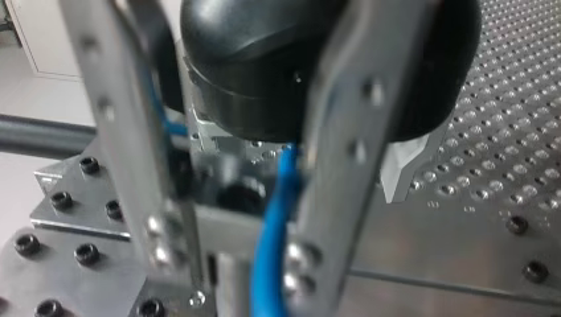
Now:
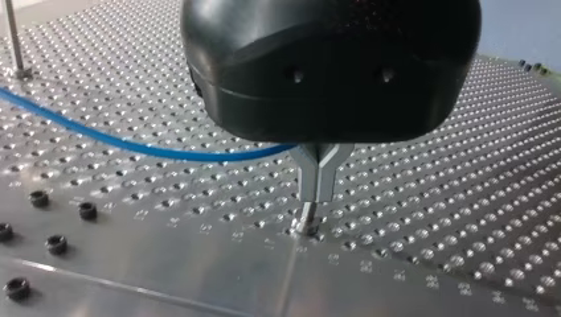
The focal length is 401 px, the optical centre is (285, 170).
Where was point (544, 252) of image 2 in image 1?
out of view
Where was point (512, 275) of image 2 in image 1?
out of view
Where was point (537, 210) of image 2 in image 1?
out of view
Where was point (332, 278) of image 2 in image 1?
out of view
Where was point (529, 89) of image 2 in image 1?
out of view
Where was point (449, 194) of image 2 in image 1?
out of view
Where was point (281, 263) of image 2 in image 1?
out of view
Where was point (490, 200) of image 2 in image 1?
out of view
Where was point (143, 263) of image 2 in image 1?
out of view
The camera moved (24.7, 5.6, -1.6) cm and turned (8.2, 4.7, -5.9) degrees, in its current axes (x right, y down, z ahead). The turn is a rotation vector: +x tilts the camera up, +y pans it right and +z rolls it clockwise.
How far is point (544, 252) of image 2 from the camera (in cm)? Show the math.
In image 1: out of view, so can't triangulate
Depth ≈ 29.1 cm
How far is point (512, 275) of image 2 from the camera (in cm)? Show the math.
In image 1: out of view, so can't triangulate
Depth ≈ 26.2 cm
